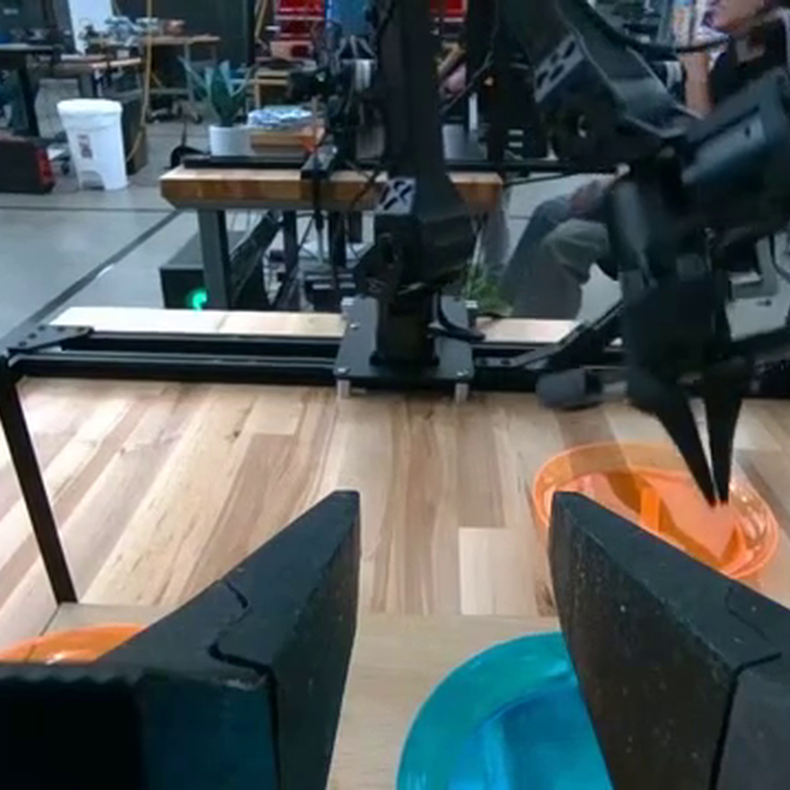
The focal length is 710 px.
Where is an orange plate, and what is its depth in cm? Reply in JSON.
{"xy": [630, 475], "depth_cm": 54.2}
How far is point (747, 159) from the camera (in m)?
0.375
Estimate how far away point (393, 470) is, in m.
0.547
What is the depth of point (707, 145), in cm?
39.2
